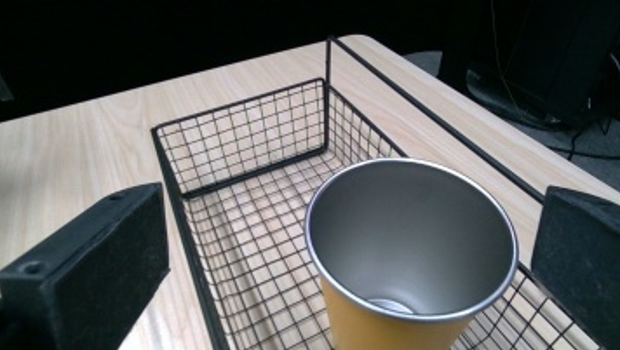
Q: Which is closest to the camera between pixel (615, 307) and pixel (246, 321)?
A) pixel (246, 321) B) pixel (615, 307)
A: B)
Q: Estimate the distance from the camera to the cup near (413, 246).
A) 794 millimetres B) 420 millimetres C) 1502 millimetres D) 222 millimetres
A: D)
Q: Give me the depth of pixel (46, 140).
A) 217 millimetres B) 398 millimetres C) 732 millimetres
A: B)
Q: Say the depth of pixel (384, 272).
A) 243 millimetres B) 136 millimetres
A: A)
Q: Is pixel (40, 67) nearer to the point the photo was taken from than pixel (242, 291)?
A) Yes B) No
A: B)
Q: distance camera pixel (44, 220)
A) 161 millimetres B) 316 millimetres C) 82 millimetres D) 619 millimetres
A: B)
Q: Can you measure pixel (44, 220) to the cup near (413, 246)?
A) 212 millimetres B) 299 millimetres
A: B)
